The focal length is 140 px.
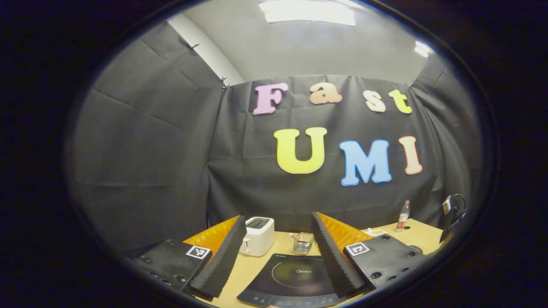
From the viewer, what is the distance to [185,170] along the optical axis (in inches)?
29.01

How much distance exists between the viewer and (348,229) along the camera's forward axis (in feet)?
0.305

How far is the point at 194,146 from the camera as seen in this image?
0.839 metres

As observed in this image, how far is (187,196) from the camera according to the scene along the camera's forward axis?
71.1 centimetres

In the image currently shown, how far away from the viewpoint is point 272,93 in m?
1.088

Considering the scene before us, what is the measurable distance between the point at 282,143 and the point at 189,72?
3.220 feet

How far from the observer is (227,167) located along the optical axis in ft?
3.106

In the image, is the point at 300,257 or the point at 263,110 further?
the point at 263,110

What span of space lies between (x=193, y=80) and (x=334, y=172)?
130.2 cm

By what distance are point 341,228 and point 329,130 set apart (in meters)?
0.895

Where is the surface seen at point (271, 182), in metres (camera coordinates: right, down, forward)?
(-0.018, 0.200, 0.881)

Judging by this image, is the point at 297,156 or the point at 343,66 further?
the point at 343,66

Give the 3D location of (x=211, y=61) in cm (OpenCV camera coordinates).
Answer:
(-89.5, -153.5, 134.2)

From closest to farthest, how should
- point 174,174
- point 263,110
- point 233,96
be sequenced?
point 174,174
point 263,110
point 233,96

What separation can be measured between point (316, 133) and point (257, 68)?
2.120 m

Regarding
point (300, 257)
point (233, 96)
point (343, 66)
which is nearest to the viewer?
point (300, 257)

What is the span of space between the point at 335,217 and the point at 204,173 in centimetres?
97.1

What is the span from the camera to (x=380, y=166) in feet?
2.387

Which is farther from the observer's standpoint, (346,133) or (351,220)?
(346,133)

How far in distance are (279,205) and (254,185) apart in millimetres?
224

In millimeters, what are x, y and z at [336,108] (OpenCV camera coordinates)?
(474, -408, 910)

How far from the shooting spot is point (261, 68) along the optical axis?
6.712 ft

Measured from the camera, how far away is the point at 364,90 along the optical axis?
0.882 m
